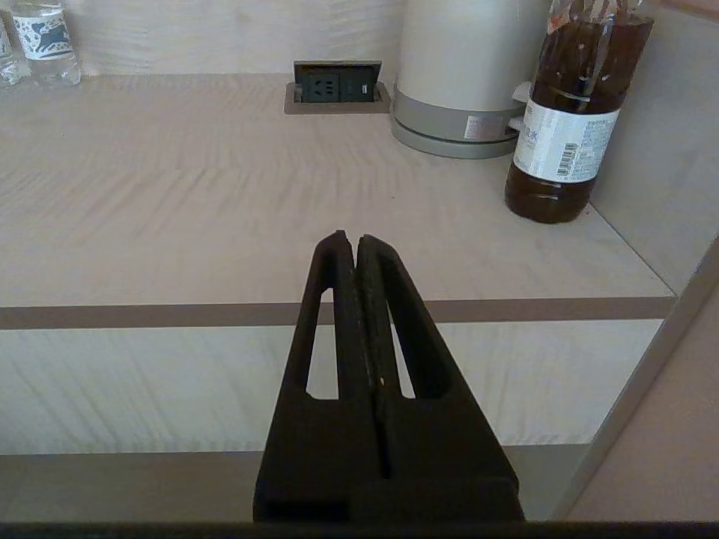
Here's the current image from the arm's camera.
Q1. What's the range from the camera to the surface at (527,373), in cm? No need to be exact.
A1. around 36 cm

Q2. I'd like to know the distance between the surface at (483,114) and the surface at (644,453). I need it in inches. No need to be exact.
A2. around 12 in

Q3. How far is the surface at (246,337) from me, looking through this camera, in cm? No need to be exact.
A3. around 31 cm

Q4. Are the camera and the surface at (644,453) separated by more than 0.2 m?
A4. yes

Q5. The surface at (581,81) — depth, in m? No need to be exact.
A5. around 0.32 m

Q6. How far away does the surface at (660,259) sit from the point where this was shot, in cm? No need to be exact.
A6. around 35 cm

